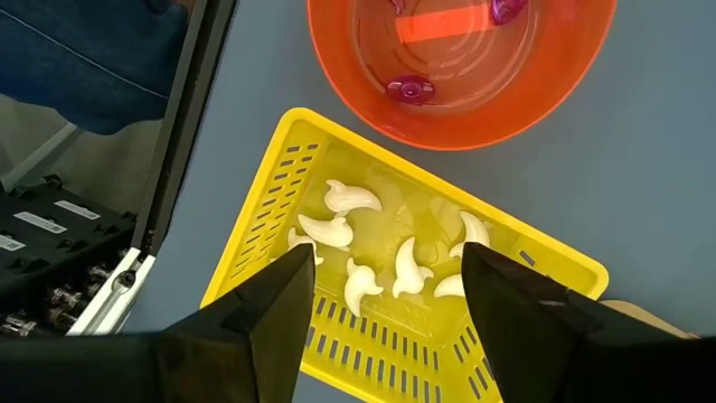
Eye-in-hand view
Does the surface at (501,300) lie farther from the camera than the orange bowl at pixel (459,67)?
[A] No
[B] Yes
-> [A]
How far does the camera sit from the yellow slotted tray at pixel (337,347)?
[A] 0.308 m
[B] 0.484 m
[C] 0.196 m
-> [C]
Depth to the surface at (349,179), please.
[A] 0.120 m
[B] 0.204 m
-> [B]
